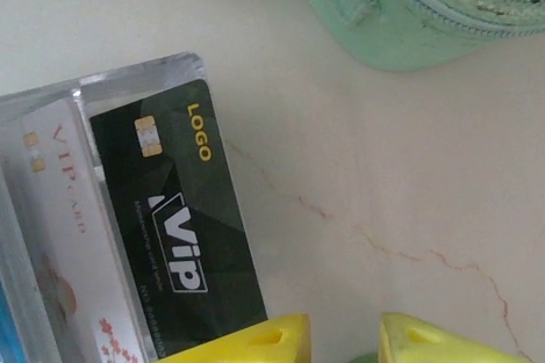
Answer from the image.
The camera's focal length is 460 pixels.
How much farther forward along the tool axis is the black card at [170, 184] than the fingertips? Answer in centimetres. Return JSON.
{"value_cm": 4.0}
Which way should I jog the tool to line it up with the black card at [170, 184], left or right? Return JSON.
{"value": "left"}
